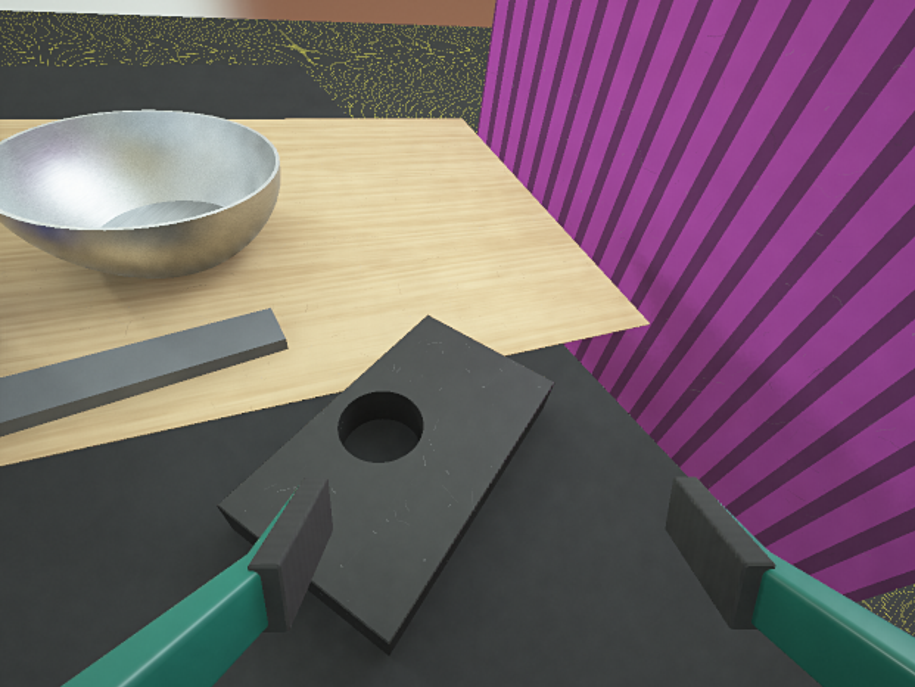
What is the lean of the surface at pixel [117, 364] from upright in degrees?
90

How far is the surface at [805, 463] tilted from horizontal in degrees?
90

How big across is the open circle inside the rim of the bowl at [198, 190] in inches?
5.9

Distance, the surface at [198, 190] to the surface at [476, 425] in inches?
11.6

